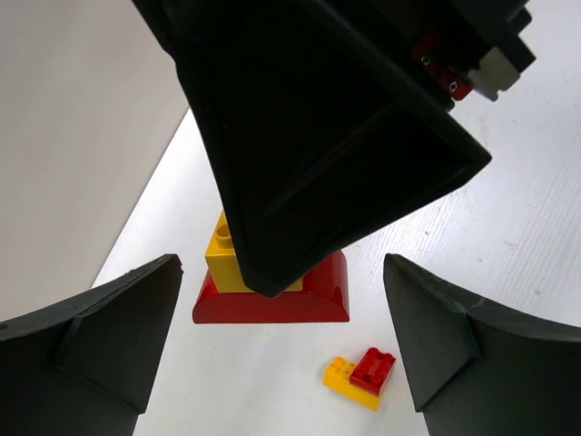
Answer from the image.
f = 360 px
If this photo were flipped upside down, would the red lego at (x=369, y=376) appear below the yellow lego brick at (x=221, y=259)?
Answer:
no
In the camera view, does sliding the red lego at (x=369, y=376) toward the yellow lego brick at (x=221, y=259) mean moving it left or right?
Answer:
left
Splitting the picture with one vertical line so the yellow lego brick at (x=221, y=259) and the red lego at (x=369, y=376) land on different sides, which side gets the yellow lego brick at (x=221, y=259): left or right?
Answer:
left
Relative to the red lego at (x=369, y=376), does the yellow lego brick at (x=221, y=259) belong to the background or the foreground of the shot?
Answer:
the foreground
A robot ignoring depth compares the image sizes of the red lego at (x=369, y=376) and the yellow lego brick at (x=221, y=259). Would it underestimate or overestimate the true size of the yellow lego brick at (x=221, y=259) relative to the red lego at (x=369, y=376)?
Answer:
overestimate
